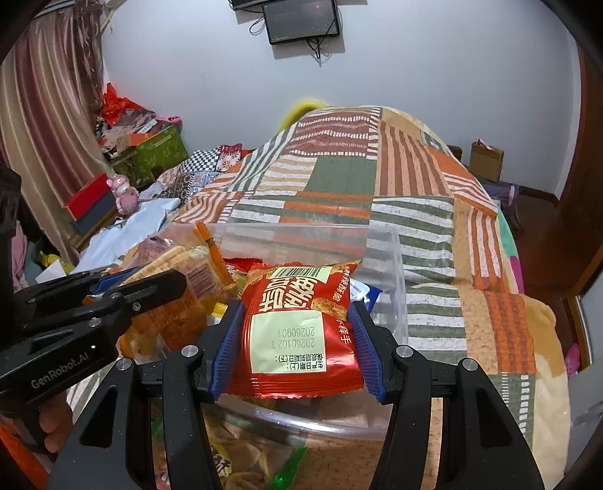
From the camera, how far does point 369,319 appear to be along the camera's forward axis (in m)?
0.097

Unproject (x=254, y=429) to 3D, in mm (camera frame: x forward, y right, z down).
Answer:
(135, -30, 134)

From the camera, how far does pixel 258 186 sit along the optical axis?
0.395m

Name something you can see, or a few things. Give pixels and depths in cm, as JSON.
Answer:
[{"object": "red foil snack bag", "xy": [298, 331], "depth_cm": 9.9}]

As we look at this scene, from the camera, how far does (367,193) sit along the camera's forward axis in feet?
1.084

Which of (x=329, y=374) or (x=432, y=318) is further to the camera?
(x=432, y=318)

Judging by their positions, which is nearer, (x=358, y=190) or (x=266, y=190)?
(x=358, y=190)

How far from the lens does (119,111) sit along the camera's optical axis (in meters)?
1.256

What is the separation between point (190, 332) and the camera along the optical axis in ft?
0.479

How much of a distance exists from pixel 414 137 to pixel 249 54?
4.015 feet

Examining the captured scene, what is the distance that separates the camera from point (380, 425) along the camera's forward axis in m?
0.123

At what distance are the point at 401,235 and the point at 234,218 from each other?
9.24 inches

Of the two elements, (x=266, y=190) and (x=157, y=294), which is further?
(x=266, y=190)

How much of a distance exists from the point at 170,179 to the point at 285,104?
83.7cm

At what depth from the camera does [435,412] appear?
11.8 cm

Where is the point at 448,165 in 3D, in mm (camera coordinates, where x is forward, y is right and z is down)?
(370, 306, -169)

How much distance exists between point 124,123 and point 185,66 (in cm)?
69.9

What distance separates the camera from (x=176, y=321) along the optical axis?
138 millimetres
